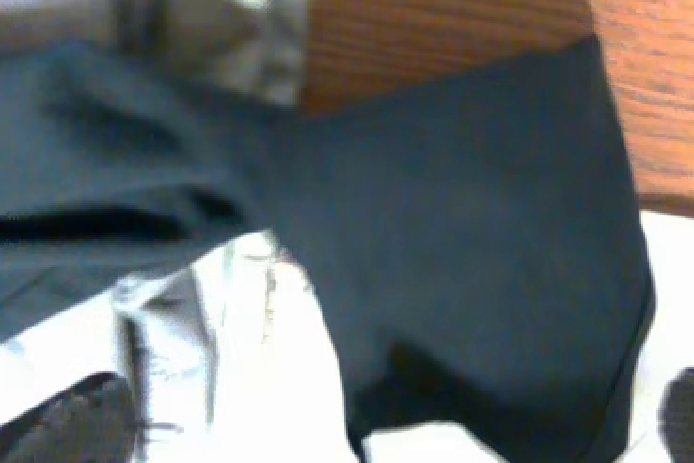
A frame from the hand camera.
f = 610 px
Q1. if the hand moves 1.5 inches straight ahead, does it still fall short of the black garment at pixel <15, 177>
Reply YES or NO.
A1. YES

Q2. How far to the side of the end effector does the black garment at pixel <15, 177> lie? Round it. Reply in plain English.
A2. Relative to the jaws, the side-to-side position of the black garment at pixel <15, 177> is 11 centimeters left.

